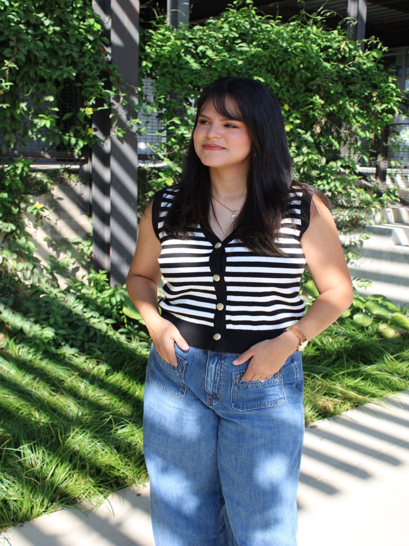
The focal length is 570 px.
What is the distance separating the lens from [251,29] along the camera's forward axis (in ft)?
14.7

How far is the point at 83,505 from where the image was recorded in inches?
91.7

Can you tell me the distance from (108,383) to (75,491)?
3.21ft

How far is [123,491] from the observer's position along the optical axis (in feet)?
8.00

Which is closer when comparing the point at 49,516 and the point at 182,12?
the point at 49,516

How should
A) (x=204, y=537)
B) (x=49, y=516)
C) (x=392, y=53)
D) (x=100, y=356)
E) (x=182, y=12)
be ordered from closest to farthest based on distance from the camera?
(x=204, y=537), (x=49, y=516), (x=100, y=356), (x=182, y=12), (x=392, y=53)

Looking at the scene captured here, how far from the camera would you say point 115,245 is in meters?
4.15

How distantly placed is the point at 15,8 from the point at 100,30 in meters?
0.65

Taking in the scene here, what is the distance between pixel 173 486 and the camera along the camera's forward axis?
1.53 m

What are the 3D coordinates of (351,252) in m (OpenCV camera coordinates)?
(1.40, -0.20, 5.46)

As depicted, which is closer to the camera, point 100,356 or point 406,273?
point 100,356

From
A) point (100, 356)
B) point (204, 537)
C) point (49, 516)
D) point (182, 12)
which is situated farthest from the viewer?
point (182, 12)

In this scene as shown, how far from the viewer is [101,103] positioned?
4.02 metres

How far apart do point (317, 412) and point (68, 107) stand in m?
2.60

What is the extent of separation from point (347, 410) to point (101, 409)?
1.43 meters

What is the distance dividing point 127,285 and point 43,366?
6.09 feet

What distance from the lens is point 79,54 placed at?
3.75 meters

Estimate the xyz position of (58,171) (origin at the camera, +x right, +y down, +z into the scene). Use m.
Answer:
(-1.06, -0.73, 4.12)

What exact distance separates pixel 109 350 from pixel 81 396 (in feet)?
2.09

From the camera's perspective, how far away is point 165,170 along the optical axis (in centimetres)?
429

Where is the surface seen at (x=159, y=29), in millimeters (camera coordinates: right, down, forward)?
(-336, -1830, 4301)

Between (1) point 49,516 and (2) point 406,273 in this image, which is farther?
(2) point 406,273

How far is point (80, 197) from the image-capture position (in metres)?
4.28
